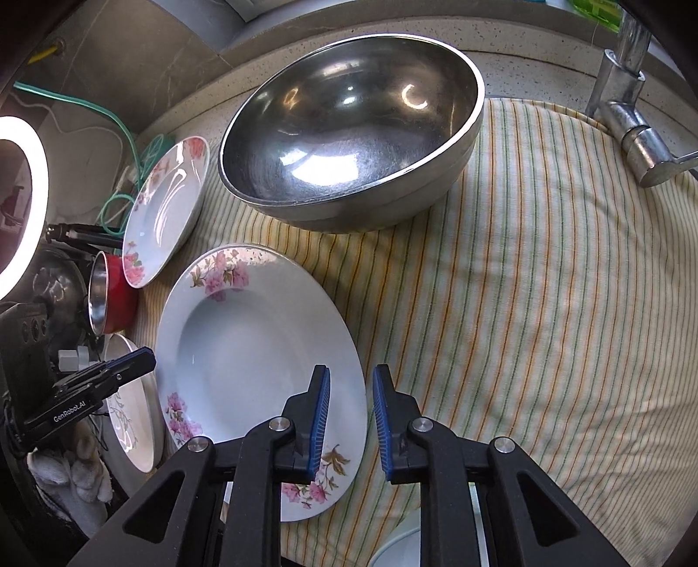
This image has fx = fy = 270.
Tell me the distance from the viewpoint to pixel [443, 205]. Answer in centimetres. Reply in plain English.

Roughly 14.9 cm from the viewpoint.

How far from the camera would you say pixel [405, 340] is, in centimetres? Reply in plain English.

14.7 cm.

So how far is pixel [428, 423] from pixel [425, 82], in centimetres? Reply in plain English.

Roughly 16.3 cm in a straight line.

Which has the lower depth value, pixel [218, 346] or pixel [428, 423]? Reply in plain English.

It looks like pixel [428, 423] is nearer.

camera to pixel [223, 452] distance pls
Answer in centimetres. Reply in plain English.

Somewhere near 6.6 cm.

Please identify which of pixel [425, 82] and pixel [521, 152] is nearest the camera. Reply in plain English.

Pixel [425, 82].

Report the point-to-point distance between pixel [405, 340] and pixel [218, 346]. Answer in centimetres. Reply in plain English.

The distance is about 14.2 cm.

